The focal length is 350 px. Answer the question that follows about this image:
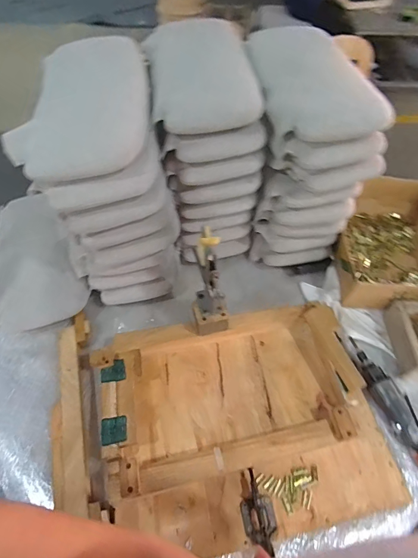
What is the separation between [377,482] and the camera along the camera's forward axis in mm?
661

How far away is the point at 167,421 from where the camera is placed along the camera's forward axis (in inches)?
28.56

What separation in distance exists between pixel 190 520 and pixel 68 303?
1.735 feet

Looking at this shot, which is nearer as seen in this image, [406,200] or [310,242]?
[310,242]

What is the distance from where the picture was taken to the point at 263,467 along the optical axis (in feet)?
2.16

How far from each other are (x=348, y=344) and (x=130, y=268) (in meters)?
0.53

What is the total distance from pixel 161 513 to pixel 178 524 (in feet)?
0.12

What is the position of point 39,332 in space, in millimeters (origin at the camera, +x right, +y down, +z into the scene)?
(-400, 127, 831)

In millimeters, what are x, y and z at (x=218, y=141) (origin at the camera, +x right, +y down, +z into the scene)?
(18, -270, 696)

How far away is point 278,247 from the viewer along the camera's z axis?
2.943 ft

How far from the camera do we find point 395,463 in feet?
2.25

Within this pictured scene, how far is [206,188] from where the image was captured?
0.77 metres

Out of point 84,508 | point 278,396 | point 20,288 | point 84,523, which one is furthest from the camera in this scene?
point 20,288

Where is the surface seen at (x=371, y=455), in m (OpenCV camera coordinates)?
(0.315, 0.342, 0.686)

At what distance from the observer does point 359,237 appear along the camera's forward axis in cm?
102.0

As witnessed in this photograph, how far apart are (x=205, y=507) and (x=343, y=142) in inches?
28.48

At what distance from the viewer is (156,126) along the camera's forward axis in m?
0.70

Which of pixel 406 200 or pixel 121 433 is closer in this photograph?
pixel 121 433

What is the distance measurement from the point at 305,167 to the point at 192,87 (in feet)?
0.93

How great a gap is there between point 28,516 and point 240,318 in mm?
527

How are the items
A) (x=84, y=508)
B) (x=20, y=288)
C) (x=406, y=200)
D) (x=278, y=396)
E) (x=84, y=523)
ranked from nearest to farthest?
(x=84, y=523), (x=84, y=508), (x=278, y=396), (x=20, y=288), (x=406, y=200)

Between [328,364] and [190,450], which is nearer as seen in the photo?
[190,450]

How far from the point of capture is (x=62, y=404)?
718 millimetres
